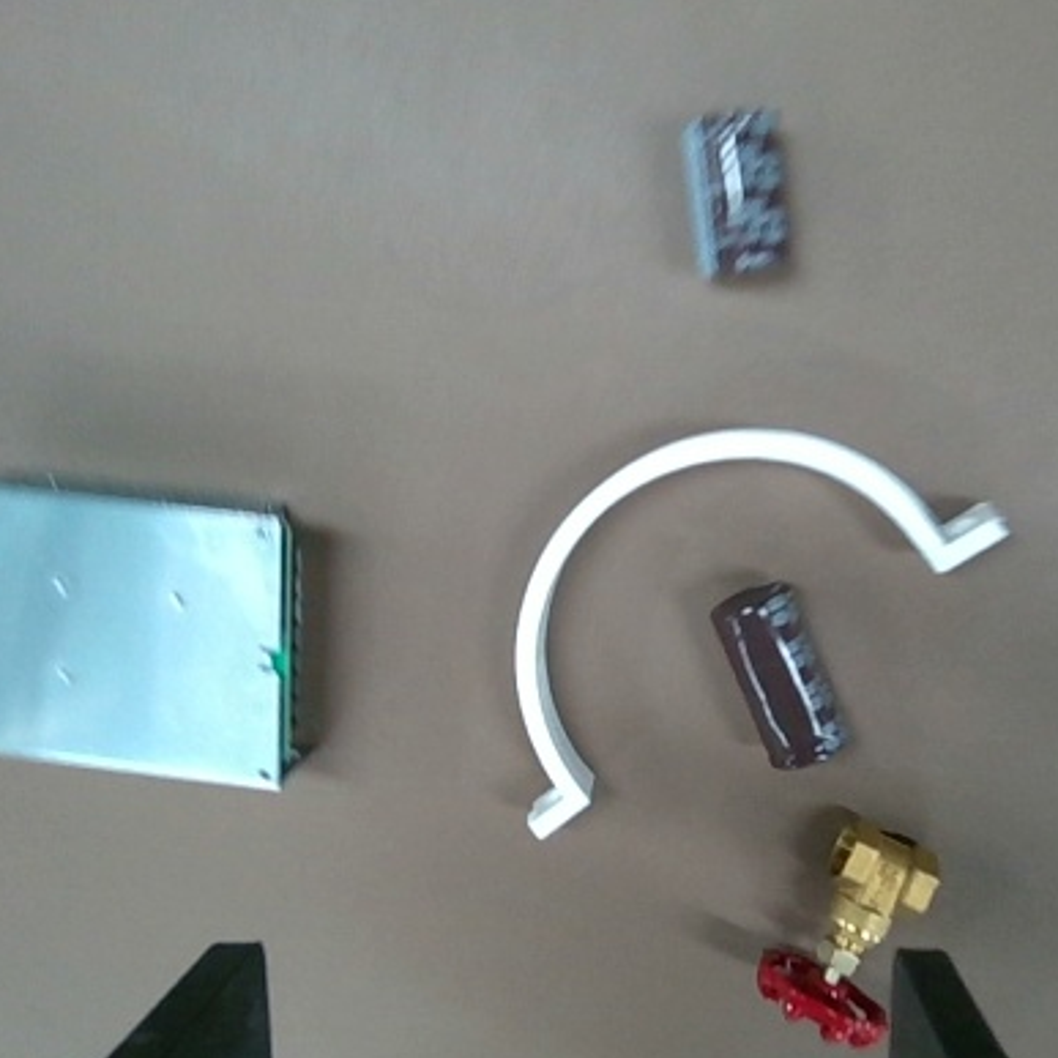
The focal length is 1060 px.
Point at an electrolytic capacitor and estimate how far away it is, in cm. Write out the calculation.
Position in the image: (761, 627)
Edges: (746, 589), (815, 762)
Size in the image = √((815 − 746)² + (762 − 589)²) = 186 px
True size ≈ 6.5 cm
Distance = focal length × true size ÷ size in the image = 1060 × 6.5 ÷ 186 = 37.0 cm
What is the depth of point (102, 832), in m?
0.429
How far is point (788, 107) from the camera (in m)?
0.345
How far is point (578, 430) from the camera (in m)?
0.376
